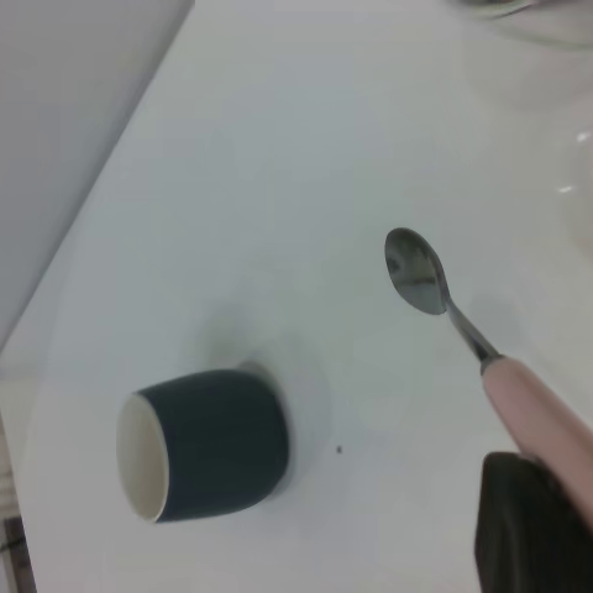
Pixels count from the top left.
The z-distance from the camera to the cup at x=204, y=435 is 43.9 centimetres.
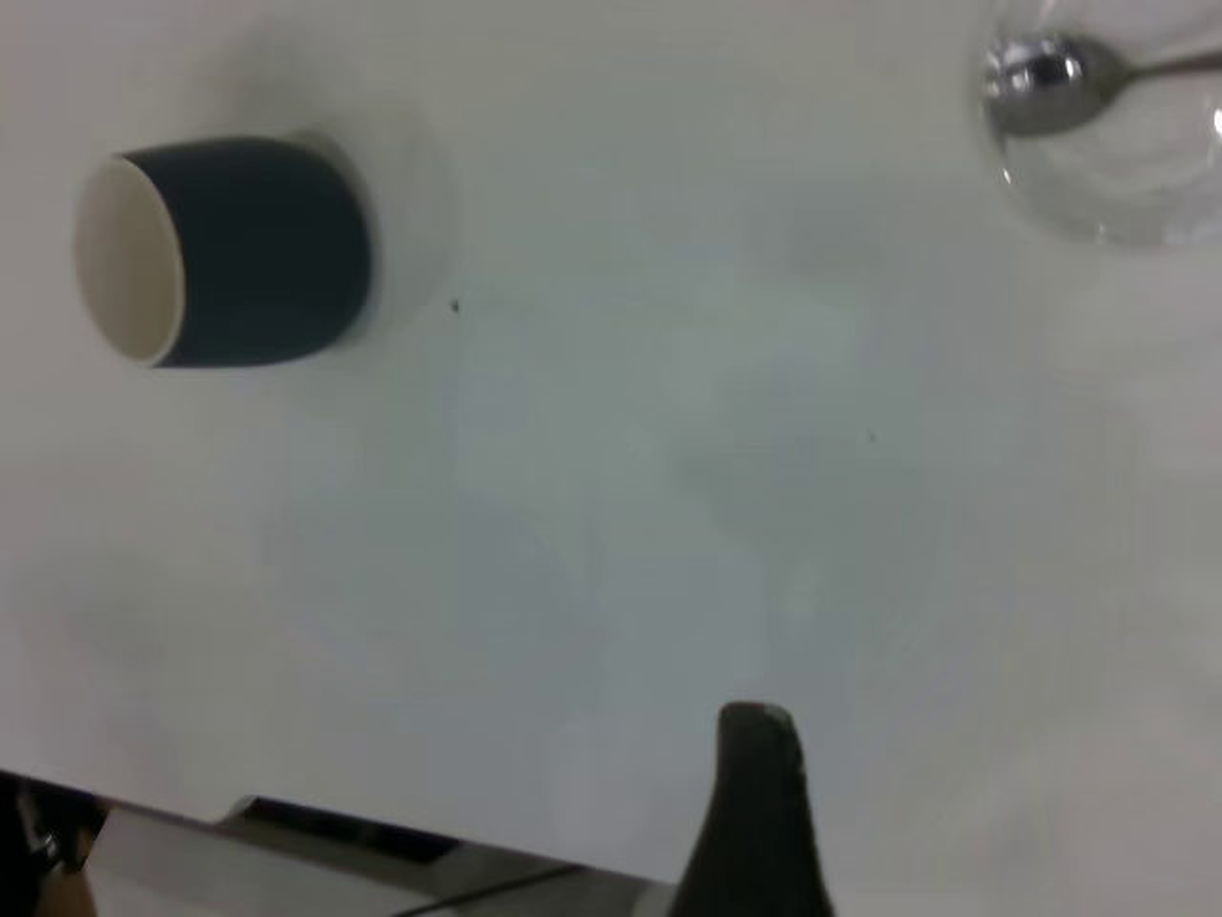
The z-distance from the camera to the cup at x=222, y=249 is 42.5 centimetres.
